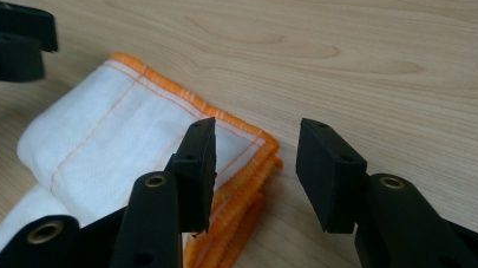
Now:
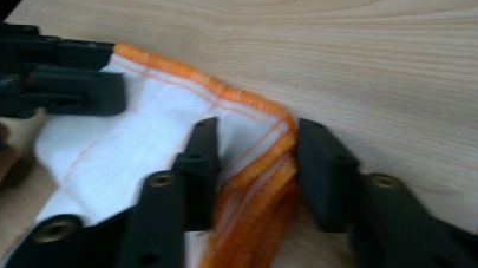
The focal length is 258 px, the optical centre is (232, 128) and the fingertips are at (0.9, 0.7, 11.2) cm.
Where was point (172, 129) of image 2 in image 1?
[161, 138]
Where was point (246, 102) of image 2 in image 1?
[228, 120]
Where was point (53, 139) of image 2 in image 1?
[36, 140]
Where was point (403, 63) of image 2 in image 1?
[347, 108]
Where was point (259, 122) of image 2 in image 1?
[239, 138]
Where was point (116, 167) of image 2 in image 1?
[106, 168]
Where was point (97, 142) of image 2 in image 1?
[86, 144]
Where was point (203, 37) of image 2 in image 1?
[188, 61]
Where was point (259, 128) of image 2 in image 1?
[240, 143]
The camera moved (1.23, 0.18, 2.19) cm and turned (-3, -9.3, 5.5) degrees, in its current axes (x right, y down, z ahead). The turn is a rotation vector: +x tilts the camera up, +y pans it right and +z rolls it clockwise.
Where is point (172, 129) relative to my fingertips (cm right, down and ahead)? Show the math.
Same point in image 1: (161, 138)
Lens distortion: small
Without the rotation = (161, 138) rotated by (3, 9.3, -5.5) degrees = (205, 129)
Disparity in x = 205 - 172 = 33 px
Pixels from centre = 205 - 232 = -27 px
Depth = (focal length × move right - pixels from centre × move ahead) / disparity = (258 × 1.23 - (-27) × 2.19) / 33 = (317.34 - (-59.13)) / 33 = 376.47 / 33 = 11.4 cm
Right of the camera = (x - centre x) × depth / focal length = (172 - 232) × 11.4 / 258 = -2.7 cm
Down from the camera = (y - centre y) × depth / focal length = (129 - 128) × 11.4 / 258 = 0.0 cm
Offset = (right, down, depth) - fingertips = (-2.7, 0.0, 11.4) - (0.9, 0.7, 11.2) = (-3.6, -0.7, 0.2) cm
Would the fingertips close on that exact spot? maybe
